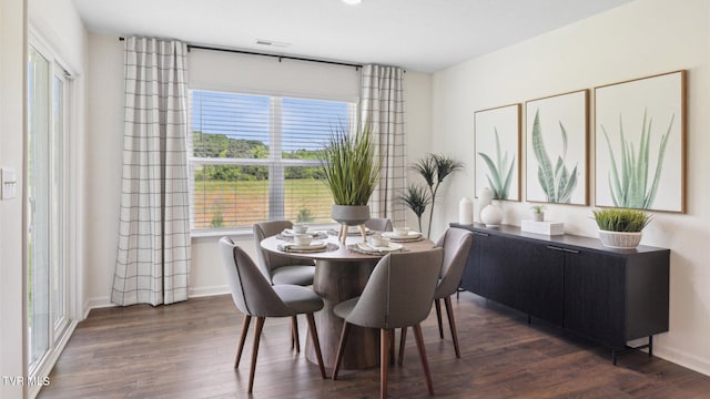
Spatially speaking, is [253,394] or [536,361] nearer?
[253,394]

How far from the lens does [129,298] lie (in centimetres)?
411

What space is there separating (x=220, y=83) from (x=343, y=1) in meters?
1.81

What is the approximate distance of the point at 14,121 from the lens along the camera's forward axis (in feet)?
6.07

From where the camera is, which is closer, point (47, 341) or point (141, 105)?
point (47, 341)

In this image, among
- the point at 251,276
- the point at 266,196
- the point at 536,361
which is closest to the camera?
the point at 251,276

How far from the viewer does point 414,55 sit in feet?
15.3

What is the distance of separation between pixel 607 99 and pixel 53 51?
13.0ft

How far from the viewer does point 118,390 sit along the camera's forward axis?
249 cm

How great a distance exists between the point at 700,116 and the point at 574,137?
3.00 feet

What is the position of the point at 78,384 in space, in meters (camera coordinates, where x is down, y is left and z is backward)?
(1.09, 1.64, -2.57)

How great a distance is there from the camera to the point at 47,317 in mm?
2846

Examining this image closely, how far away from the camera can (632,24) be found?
3.16 metres

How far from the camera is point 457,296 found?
4.41 m

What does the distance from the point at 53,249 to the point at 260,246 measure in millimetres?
1522

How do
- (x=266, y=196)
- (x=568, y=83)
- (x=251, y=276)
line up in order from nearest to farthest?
1. (x=251, y=276)
2. (x=568, y=83)
3. (x=266, y=196)

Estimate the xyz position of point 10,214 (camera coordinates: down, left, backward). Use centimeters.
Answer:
(6, 143, -181)

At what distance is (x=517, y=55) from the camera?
165 inches

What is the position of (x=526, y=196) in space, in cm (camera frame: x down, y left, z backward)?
(-3, -162, -412)

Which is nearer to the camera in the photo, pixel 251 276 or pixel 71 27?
pixel 251 276

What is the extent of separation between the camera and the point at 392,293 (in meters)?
2.29

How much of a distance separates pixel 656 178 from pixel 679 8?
1.14 metres

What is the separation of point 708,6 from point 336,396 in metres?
3.30
